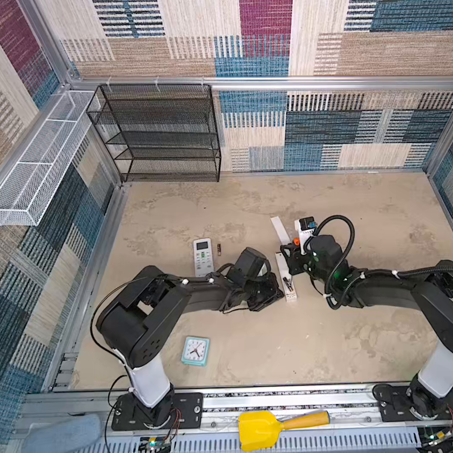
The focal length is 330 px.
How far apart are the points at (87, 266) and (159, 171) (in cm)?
41.7
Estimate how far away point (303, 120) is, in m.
1.11
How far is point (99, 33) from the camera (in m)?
0.86
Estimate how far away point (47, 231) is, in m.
0.86
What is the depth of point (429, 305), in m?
0.49
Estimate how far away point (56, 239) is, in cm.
89.1
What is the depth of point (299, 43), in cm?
90.9
